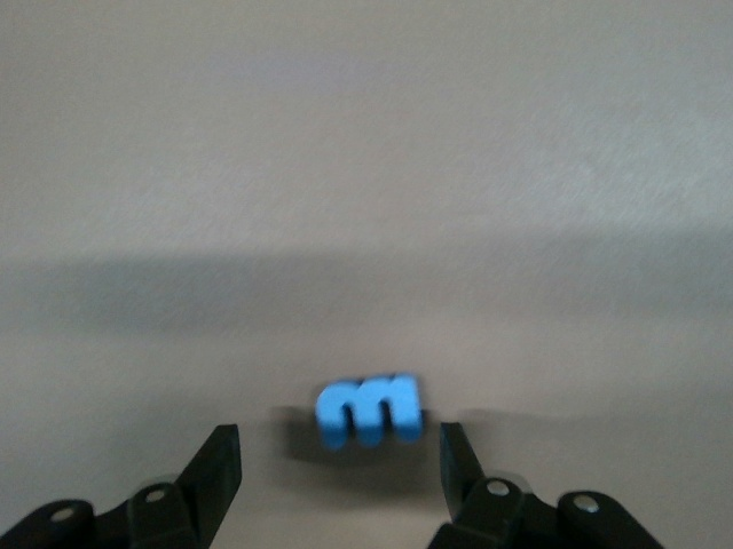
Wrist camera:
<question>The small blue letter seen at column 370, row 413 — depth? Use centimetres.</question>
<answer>16.0 cm.</answer>
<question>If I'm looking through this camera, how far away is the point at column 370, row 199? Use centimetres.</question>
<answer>16.1 cm.</answer>
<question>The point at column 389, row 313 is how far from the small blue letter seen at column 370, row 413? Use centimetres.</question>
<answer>3.7 cm.</answer>
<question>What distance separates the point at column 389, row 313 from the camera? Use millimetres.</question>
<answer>164 mm.</answer>
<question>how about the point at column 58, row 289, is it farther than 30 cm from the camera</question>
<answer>No.</answer>
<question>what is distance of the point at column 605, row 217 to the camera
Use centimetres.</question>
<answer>15.3 cm.</answer>
